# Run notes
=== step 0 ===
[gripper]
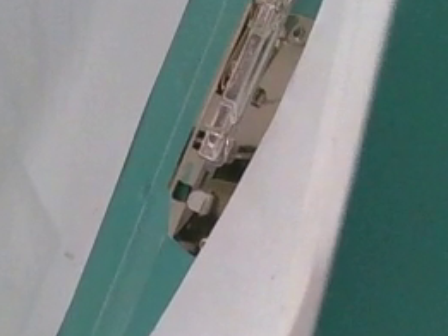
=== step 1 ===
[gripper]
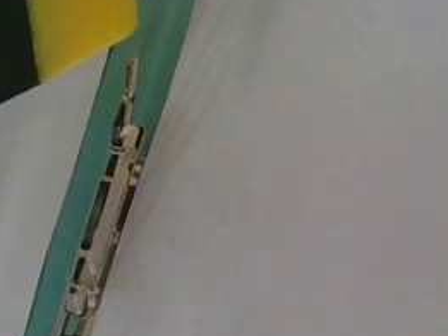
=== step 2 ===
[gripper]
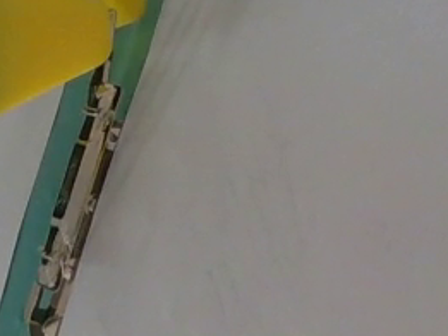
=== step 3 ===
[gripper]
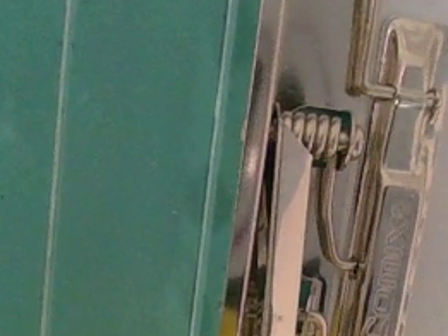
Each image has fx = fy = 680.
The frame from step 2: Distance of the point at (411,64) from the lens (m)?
0.17 m
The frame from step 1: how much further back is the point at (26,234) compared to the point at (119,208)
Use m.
0.06 m
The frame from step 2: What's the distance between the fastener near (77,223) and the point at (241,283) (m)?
0.08 m
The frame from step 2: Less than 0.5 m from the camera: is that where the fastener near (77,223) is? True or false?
True
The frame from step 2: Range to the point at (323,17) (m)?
0.20 m
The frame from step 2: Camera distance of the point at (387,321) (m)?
0.15 m
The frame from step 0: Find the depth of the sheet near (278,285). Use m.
0.23 m
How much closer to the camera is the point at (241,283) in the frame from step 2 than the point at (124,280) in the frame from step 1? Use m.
0.06 m
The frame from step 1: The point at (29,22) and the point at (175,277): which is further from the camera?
The point at (175,277)
